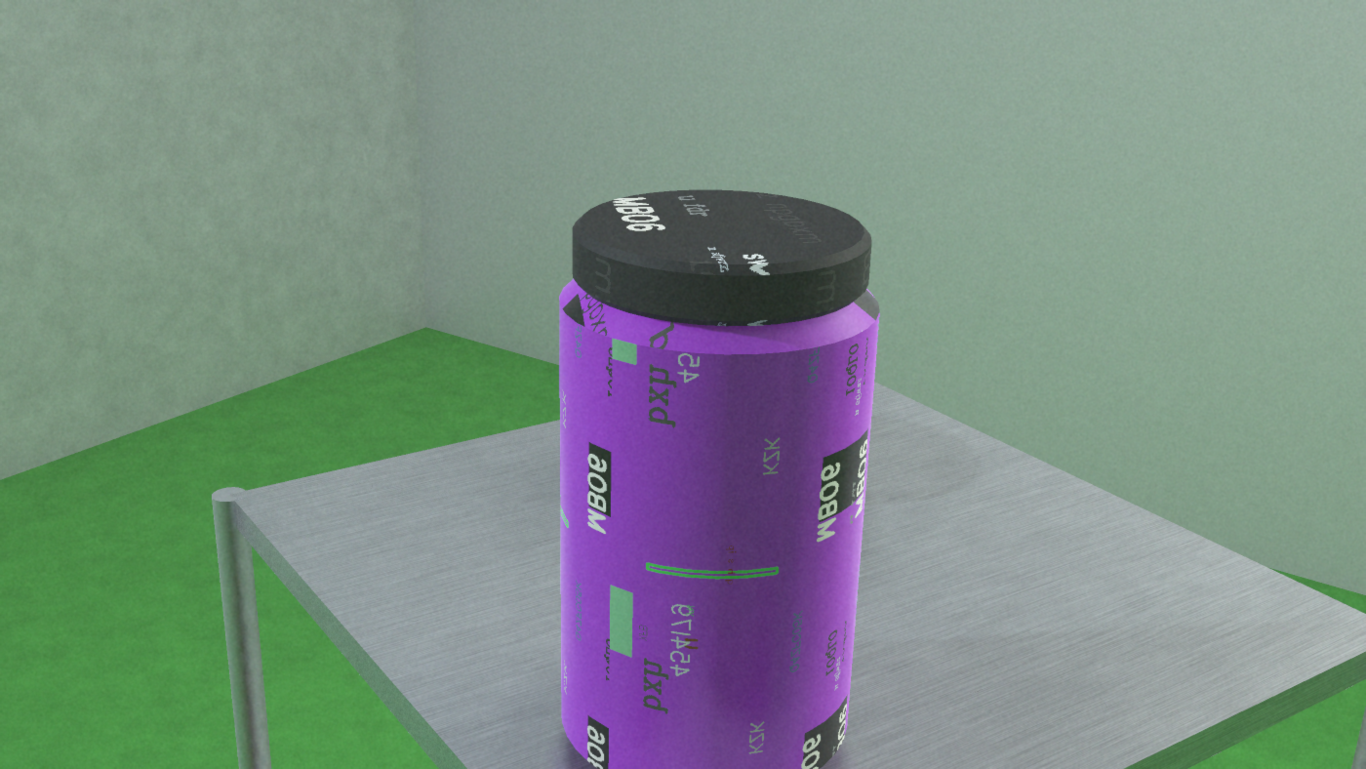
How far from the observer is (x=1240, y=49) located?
283.6 centimetres

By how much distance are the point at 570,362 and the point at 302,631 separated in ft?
8.32

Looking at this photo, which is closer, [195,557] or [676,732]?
[676,732]

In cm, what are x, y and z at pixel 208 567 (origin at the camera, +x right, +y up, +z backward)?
(-96.7, -37.3, -298.1)

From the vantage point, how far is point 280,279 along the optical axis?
152.86 inches

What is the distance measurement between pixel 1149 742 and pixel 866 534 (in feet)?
0.47

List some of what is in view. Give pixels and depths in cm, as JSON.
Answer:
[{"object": "jar", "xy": [712, 478], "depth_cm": 34.9}]

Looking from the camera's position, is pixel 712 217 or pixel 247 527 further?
pixel 247 527

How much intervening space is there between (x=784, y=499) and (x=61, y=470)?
337.4cm

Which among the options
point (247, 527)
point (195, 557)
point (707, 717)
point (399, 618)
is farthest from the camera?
point (195, 557)

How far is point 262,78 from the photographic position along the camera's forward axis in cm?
368.5

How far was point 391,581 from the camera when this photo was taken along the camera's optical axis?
498 mm

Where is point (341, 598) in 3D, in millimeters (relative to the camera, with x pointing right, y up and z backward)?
(-113, -71, -486)

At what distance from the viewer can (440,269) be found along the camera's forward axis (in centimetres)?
428.6

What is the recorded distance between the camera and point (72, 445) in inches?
136.73

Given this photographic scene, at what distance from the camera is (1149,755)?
416 millimetres

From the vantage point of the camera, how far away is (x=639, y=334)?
1.127ft

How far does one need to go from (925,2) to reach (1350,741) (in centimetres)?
170.7
